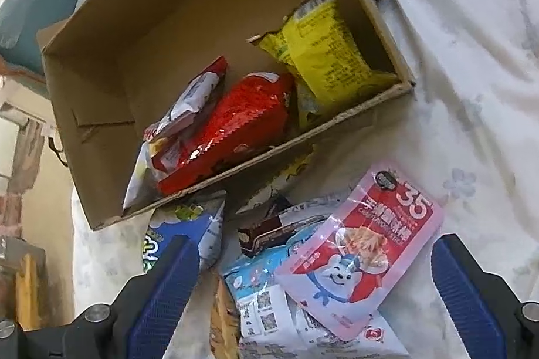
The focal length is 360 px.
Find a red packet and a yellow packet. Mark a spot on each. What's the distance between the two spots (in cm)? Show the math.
Red packet: pixel (241, 123), depth ~ 21.8 cm
Yellow packet: pixel (322, 47), depth ~ 23.2 cm
Offset in the image plane ~ 7.1 cm
Depth offset = 23.2 - 21.8 = 1.4 cm
Distance = sqrt(offset in the image plane**2 + depth offset**2) = sqrt(7.1**2 + 1.4**2) = 7.2 cm
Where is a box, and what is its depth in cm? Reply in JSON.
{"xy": [105, 82], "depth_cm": 34.0}
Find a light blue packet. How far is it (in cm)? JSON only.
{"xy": [269, 317], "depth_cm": 19.2}
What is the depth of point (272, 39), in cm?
25.9
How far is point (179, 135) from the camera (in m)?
0.256
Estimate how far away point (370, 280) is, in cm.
20.1
